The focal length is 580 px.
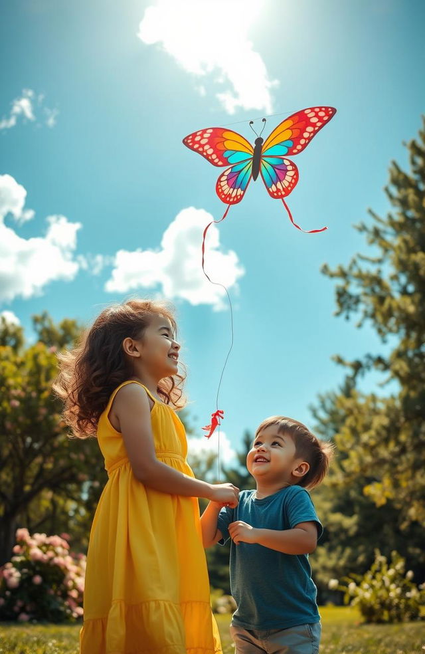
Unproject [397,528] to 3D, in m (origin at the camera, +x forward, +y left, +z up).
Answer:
(27.03, -8.58, -9.35)

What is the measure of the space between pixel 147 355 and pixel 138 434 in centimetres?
43

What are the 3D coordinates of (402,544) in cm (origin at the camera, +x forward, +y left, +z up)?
(2639, -859, -985)

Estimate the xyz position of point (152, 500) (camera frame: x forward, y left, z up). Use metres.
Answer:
(2.25, 0.23, -0.67)

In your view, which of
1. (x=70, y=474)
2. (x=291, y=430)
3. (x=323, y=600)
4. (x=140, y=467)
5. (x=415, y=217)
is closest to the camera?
(x=140, y=467)

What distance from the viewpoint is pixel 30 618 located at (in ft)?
28.1

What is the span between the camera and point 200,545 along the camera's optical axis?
231 centimetres

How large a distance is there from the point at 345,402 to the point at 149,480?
40.4 ft

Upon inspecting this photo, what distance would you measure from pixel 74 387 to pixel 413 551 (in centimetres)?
2634

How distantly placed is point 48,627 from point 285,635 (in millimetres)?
6421

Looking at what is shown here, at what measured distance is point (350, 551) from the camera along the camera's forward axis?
27.7 metres

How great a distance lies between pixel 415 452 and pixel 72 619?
8.01 metres

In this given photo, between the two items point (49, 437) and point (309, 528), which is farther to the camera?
point (49, 437)

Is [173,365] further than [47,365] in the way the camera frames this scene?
No

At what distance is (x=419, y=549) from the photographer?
25516mm

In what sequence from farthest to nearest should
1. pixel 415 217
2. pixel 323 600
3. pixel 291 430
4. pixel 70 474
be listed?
pixel 323 600
pixel 70 474
pixel 415 217
pixel 291 430

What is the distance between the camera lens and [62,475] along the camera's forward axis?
16844mm

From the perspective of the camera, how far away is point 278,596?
7.80 feet

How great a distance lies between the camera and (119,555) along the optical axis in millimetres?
2104

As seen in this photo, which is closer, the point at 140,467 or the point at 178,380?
the point at 140,467

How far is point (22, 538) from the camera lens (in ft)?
30.1

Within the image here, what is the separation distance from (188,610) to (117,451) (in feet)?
2.16

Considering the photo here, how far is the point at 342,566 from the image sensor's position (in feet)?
91.8
